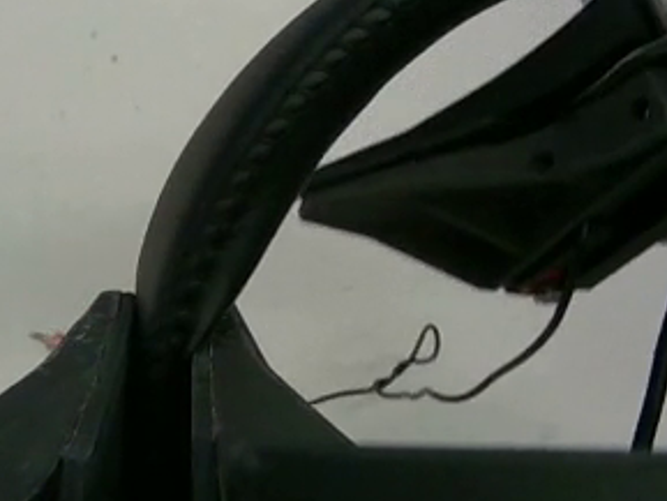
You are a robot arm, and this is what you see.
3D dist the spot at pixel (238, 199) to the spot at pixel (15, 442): 4.6 cm
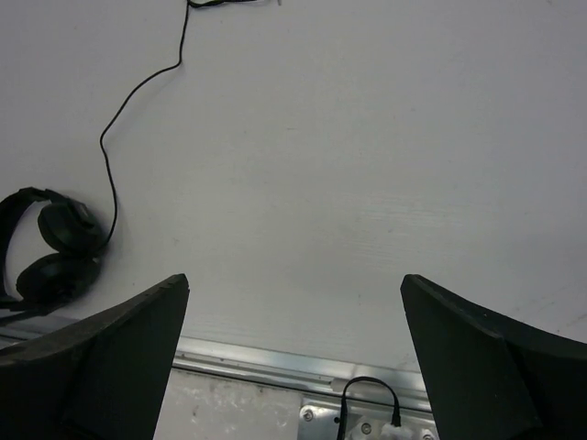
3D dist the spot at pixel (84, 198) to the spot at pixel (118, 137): 10.1 cm
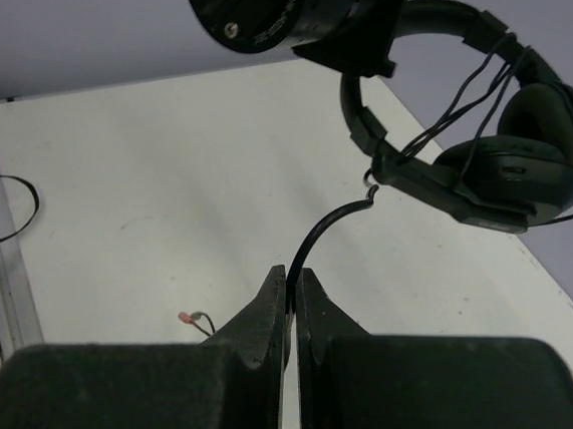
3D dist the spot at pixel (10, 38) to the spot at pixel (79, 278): 36.1 cm
